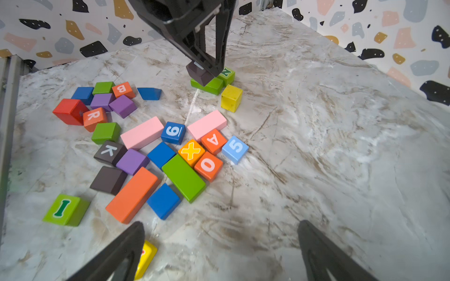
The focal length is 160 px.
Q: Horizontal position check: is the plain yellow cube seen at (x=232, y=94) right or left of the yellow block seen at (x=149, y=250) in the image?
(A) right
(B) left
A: (A)
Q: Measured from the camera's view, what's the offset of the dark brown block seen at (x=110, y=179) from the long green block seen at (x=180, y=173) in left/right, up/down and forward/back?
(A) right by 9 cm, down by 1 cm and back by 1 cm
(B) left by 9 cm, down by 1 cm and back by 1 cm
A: (B)
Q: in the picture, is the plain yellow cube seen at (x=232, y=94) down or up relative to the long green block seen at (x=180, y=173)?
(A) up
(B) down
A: (A)
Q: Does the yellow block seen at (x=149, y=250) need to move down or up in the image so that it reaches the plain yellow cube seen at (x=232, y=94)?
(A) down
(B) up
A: (B)
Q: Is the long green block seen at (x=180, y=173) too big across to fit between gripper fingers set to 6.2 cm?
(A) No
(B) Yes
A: (A)
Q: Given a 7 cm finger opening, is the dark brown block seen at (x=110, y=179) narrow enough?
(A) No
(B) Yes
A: (B)
